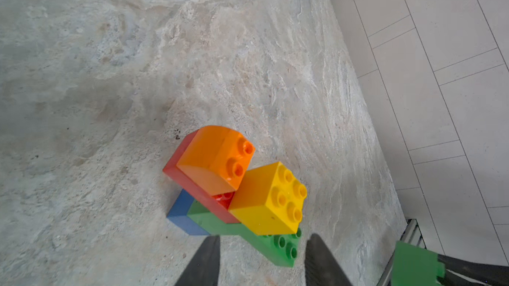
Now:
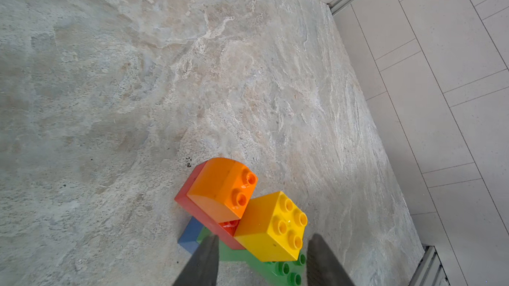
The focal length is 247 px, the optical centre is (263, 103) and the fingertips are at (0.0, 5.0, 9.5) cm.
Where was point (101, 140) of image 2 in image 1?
[79, 108]
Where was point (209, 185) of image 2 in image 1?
[201, 155]
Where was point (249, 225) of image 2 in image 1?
[245, 198]
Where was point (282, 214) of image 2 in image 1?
[281, 185]
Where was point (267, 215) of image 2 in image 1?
[266, 187]
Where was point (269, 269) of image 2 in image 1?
[264, 243]
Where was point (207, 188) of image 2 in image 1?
[200, 158]
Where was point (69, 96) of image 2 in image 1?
[38, 57]
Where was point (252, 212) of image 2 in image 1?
[248, 184]
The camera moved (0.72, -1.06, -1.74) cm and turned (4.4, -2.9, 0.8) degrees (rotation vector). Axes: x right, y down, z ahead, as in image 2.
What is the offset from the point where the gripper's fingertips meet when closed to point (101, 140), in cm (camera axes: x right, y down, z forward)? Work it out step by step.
Same point in image 1: (79, 108)
Lens distortion: small, but non-square pixels can throw off triangulation
Depth by eye ≈ 23.1 cm
Right of the camera ≈ -15.0 cm
Down from the camera ≈ 3.2 cm
Offset = (right, down, depth) − fingertips = (-15.0, 3.2, 23.1) − (0.0, 5.0, 9.5) = (-15.0, -1.8, 13.6) cm
Between the fingers? no
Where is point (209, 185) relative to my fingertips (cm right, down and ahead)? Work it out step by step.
Same point in image 1: (201, 155)
Lens distortion: small, but non-square pixels can throw off triangulation
Depth by eye ≈ 16.7 cm
Right of the camera ≈ -3.6 cm
Down from the camera ≈ 5.2 cm
Offset = (right, down, depth) − fingertips = (-3.6, 5.2, 16.7) − (0.0, 5.0, 9.5) = (-3.6, 0.2, 7.2) cm
Between the fingers? no
